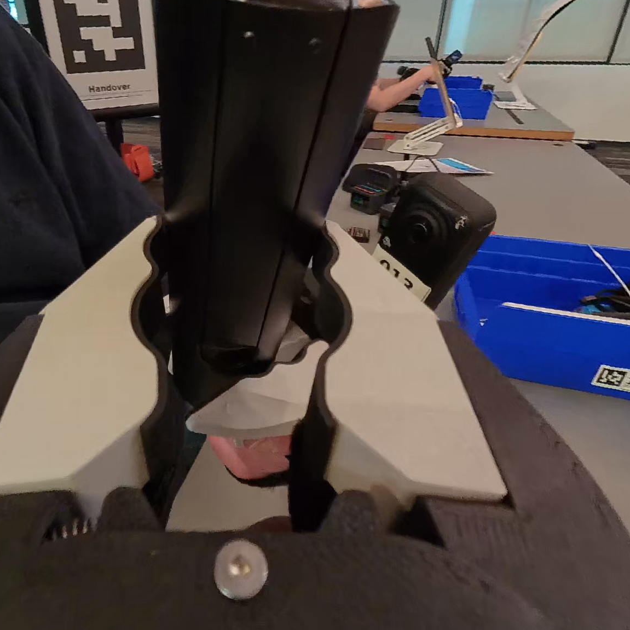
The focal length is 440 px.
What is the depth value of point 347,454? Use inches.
2.9 in
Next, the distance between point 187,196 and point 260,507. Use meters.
0.360 m
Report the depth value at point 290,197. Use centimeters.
10.2 cm
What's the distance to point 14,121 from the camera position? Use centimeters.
27.8 cm
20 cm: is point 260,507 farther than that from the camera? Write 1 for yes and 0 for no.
1
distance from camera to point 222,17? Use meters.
0.070 m
